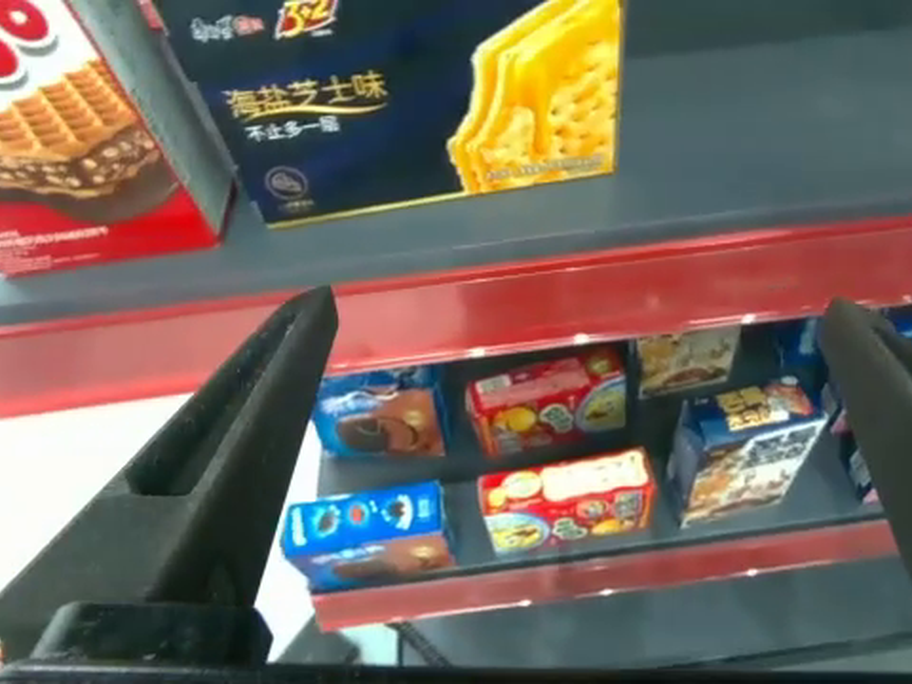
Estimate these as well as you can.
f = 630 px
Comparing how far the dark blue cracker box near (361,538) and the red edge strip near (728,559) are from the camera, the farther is the red edge strip.
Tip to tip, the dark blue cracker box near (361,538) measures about 13.3 centimetres.
